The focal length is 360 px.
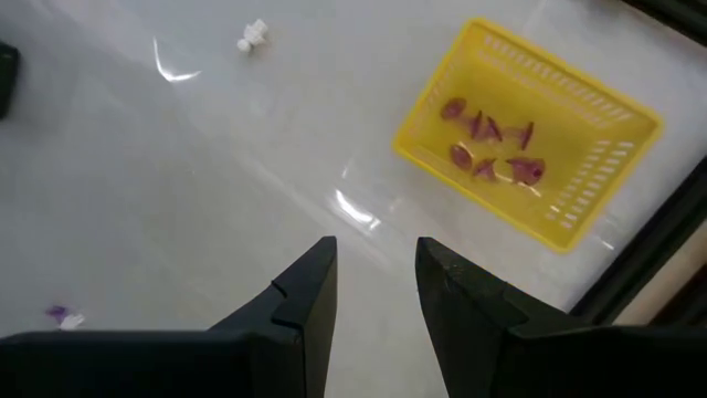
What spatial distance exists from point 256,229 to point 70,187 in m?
0.24

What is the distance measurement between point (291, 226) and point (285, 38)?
18.1cm

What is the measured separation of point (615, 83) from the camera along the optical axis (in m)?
0.29

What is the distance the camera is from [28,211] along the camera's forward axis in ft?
1.41

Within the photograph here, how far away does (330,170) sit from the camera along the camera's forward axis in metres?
0.35

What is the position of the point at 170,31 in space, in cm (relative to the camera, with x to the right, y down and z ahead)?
(-18.3, -17.2, 36.7)

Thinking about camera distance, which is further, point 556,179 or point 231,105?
point 231,105

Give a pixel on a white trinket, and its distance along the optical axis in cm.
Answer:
(253, 37), 33.8 cm

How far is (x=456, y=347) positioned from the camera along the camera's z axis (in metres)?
0.08

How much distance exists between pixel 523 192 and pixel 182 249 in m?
0.34

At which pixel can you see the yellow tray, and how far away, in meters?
(619, 176), 0.248 meters

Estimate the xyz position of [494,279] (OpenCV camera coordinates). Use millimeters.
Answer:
(32, 17, 79)

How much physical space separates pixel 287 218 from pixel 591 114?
0.28 m

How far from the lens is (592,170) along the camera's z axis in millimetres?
279

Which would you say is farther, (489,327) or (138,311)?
(138,311)

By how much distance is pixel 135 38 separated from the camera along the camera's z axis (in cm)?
37.6

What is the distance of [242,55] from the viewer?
0.35m

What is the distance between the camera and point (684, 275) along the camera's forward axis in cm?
29.4

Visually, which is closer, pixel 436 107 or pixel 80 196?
pixel 436 107
